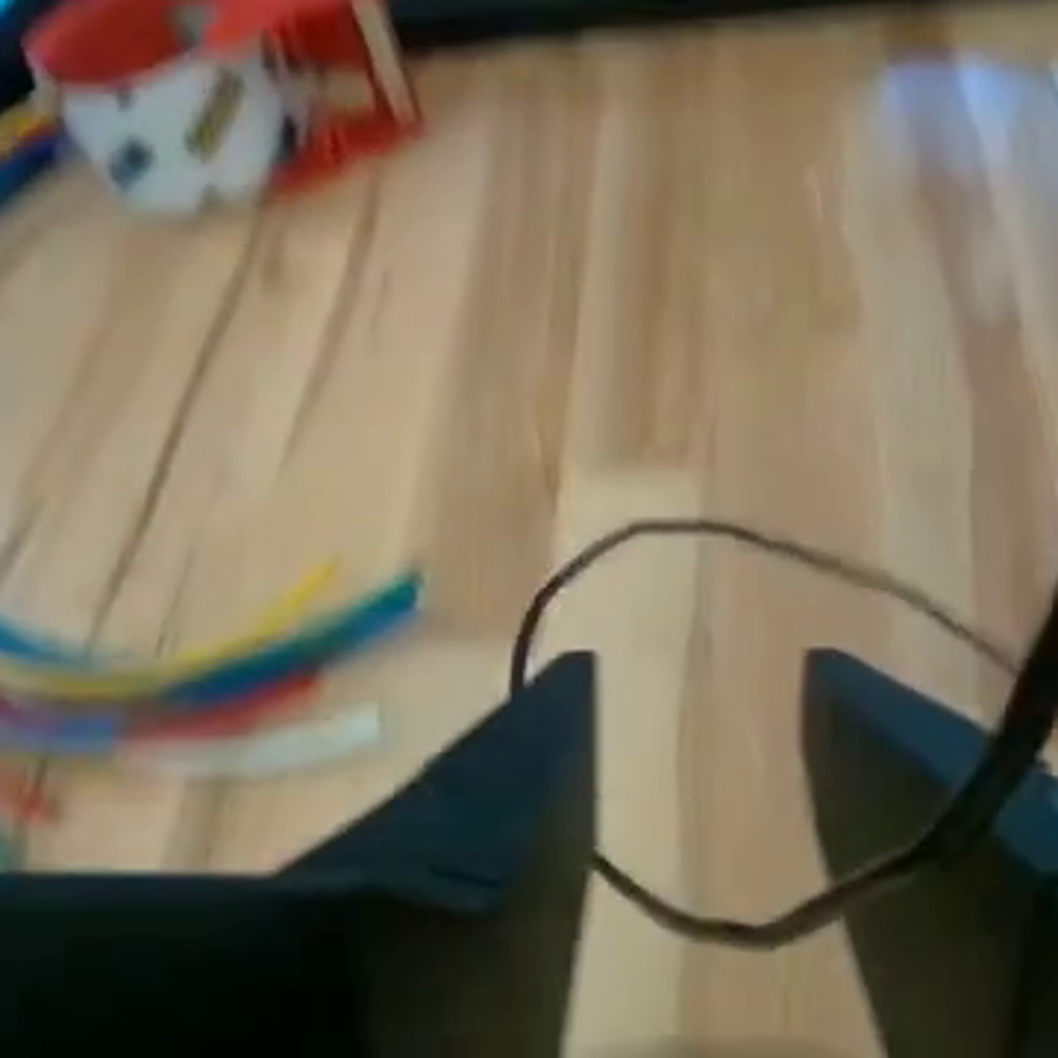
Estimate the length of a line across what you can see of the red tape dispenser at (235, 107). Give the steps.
True size ≈ 12.8 cm
Edge pixels: (54, 107), (415, 107)
Apparent size = 415 − 54 = 361 px
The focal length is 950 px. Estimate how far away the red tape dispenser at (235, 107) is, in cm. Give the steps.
Depth = focal length × true size / apparent size = 950 × 12.8 / 361 = 33.7 cm
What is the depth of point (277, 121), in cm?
35.8
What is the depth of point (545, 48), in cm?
39.3
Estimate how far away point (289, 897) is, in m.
0.036
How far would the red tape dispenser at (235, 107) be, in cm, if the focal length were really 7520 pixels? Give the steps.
Depth = focal length × true size / apparent size = 7520 × 12.8 / 361 = 266.6 cm
